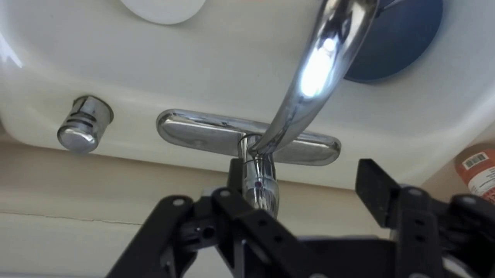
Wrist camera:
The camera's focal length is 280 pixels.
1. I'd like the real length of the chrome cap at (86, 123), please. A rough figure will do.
66 mm.
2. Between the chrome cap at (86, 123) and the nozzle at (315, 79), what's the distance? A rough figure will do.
259 mm.
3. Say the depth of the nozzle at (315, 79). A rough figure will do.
162 mm.
